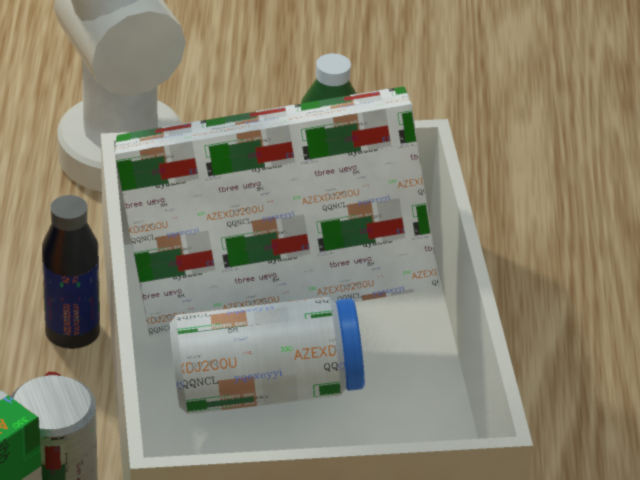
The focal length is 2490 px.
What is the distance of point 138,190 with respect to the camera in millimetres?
2003

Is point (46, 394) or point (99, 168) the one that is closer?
point (46, 394)

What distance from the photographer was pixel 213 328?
1.95m

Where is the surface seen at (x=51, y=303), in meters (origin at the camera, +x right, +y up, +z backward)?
(-0.223, -0.053, -2.069)

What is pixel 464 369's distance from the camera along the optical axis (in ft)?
6.81

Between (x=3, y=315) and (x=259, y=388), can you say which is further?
(x=3, y=315)

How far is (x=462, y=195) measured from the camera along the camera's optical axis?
2082 mm

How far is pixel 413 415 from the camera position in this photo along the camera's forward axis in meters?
2.05

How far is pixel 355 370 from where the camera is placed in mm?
1956

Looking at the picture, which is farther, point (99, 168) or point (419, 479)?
point (99, 168)

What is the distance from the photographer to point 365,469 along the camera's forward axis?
72.99 inches

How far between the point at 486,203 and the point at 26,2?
531 millimetres

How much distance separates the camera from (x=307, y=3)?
249.5 centimetres

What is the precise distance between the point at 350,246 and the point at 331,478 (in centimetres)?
24.4

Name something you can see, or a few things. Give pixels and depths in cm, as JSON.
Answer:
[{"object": "jar", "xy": [266, 354], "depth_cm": 194.4}, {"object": "box", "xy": [278, 207], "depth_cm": 201.4}]

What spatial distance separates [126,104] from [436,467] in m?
0.52

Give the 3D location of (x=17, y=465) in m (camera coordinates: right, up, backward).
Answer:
(-0.218, -0.162, -1.794)

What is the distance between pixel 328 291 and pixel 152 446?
0.626ft
